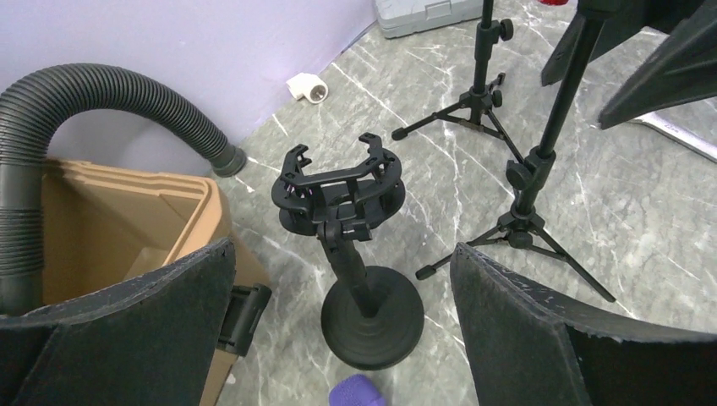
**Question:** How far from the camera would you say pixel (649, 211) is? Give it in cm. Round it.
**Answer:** 40 cm.

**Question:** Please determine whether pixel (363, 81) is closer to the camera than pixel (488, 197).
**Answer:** No.

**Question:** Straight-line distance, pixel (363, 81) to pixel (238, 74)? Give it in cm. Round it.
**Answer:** 20 cm.

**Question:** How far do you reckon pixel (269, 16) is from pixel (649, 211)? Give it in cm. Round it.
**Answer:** 56 cm.

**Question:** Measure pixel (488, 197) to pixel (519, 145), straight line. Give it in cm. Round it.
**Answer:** 9 cm.

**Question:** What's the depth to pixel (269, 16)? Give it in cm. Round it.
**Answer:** 54 cm.

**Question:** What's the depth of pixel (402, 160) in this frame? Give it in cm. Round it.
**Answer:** 51 cm.

